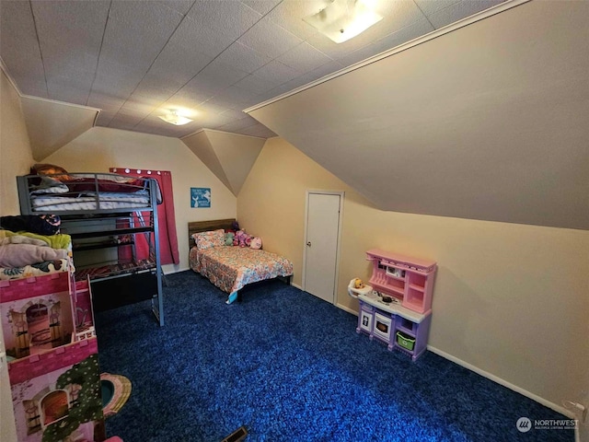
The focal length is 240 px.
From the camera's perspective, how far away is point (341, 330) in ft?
10.0

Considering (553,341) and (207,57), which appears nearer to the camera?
(207,57)

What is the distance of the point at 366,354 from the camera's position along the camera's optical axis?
8.63 feet

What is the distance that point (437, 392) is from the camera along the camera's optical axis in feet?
7.12

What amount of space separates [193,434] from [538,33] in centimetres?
306

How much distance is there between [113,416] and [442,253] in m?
3.28

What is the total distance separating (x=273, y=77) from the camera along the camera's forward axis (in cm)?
187

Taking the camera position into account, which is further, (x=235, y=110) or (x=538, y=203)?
(x=235, y=110)

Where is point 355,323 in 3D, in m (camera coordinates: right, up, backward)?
(0.82, -1.37, -3.21)

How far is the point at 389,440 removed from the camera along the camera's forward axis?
174cm

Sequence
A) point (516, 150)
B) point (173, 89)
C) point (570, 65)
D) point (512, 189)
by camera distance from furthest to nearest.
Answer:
point (173, 89) → point (512, 189) → point (516, 150) → point (570, 65)

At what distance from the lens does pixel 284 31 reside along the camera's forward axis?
132 cm

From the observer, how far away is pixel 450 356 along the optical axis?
8.54 ft

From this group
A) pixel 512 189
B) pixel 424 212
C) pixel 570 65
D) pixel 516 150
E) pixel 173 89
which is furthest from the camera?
pixel 424 212

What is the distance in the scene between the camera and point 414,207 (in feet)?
8.83

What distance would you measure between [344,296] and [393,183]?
1.88 m

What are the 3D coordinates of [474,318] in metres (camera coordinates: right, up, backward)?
(1.82, -0.98, -2.43)

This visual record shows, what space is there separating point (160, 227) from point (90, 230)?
6.33ft

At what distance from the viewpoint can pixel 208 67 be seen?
1.77m

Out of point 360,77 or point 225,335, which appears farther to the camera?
point 225,335

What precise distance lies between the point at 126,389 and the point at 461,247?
3.41 m

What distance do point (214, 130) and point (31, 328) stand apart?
10.7 feet

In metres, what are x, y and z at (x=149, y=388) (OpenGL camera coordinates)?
(-1.27, -1.46, -2.10)
